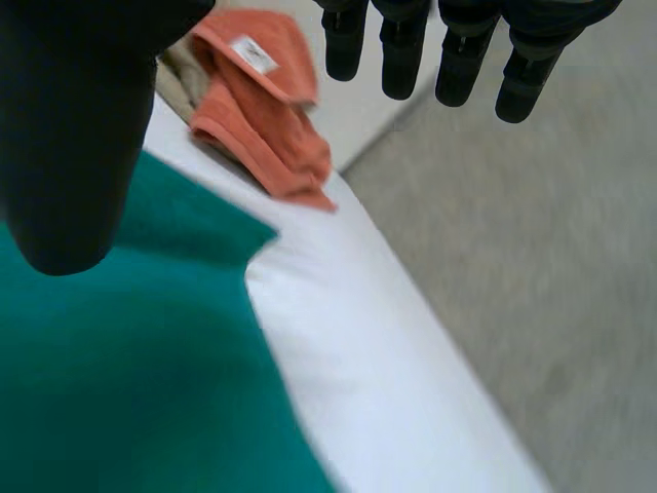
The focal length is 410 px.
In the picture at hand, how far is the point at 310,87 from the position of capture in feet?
1.756

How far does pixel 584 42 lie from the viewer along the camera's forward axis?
26.90 inches
